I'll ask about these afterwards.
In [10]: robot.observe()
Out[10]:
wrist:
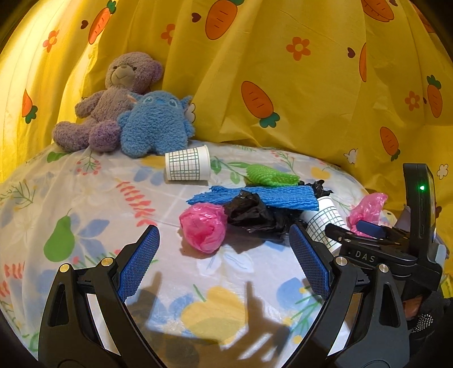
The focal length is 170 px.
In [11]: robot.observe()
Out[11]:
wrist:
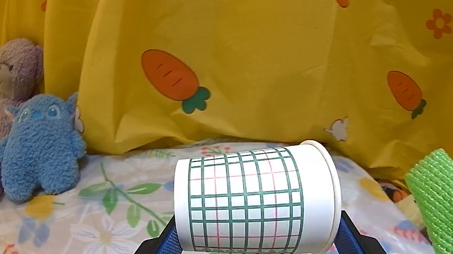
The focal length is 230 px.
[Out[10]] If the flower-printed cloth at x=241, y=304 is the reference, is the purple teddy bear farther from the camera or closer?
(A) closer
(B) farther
B
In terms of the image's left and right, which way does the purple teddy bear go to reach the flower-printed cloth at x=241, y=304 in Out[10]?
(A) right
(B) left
A
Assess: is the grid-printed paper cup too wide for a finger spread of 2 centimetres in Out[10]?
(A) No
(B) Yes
B
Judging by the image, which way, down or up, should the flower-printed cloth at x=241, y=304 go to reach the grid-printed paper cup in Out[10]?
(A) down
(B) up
B
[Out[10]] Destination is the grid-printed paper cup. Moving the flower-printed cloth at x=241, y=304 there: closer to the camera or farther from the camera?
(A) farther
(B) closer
A
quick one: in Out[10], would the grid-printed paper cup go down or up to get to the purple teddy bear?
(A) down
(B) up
B
